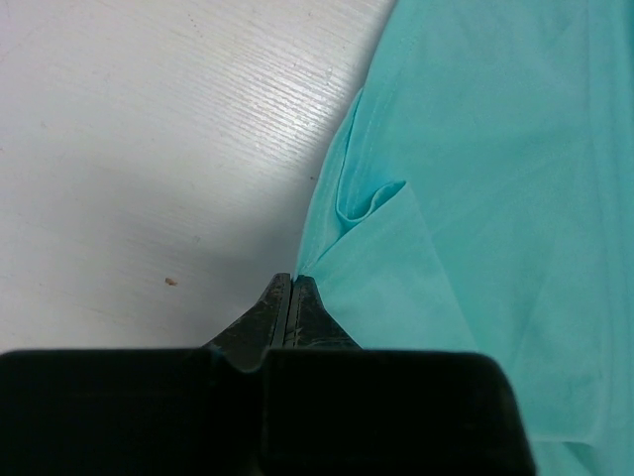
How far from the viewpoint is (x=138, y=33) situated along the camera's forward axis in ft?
0.660

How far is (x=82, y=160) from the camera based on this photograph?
8.20 inches

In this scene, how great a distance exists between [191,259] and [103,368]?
197mm

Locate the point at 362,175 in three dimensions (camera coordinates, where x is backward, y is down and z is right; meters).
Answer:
(-0.221, -0.038, 0.030)

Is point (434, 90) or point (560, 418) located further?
point (560, 418)

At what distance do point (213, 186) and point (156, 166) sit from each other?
0.033 m

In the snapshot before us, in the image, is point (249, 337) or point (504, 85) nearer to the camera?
point (249, 337)

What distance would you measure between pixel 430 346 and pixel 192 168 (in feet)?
0.578

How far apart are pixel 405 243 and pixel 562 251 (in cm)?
10.1

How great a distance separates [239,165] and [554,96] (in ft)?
0.604

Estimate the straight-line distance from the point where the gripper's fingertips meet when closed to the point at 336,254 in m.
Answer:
0.075

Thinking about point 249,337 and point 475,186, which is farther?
point 475,186

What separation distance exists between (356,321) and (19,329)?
193mm

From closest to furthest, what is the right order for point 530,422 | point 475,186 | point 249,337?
point 249,337
point 475,186
point 530,422

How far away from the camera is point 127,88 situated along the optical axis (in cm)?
20.5

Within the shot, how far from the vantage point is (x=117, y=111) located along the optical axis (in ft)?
0.677

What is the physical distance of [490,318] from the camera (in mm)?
243

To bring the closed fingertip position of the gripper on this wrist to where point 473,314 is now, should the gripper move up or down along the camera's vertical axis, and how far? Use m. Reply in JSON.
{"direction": "down", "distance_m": 0.029}

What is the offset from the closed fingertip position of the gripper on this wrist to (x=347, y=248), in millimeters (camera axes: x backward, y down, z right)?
(-73, -13, 27)

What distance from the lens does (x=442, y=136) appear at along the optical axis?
22.0 cm

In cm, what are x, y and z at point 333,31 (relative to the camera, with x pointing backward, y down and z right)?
(-21.3, -11.6, 1.3)

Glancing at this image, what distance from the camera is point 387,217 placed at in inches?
8.81

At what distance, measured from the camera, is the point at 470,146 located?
0.729ft

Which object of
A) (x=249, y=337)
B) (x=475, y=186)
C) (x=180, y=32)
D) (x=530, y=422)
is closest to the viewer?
(x=249, y=337)

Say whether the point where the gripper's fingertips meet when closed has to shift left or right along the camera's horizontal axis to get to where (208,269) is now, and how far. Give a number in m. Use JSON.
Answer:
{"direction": "left", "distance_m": 0.053}

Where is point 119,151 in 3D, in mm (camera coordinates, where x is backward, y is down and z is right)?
(-210, -49, -103)

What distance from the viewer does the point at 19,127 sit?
202mm
